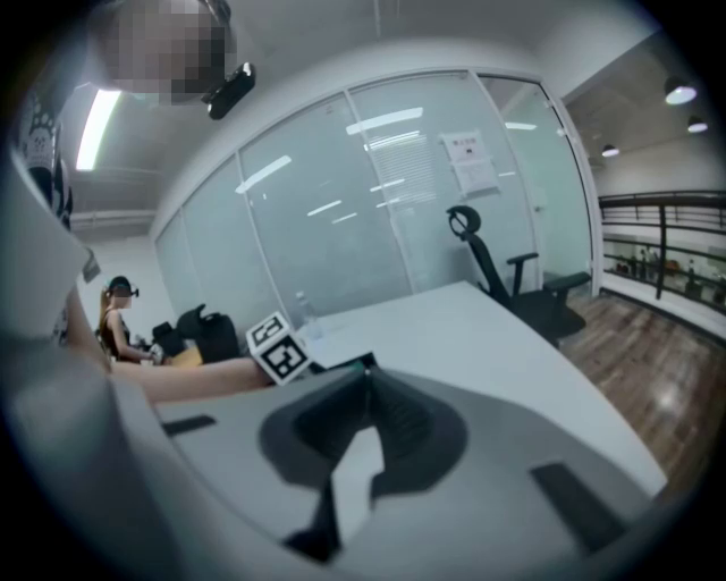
nearer the camera, the posted sheet @ [469, 162] or the point at [256, 232]:
the posted sheet @ [469, 162]
the point at [432, 361] to the posted sheet @ [469, 162] dist:
132 cm
range to the point at [339, 241]:
121 cm
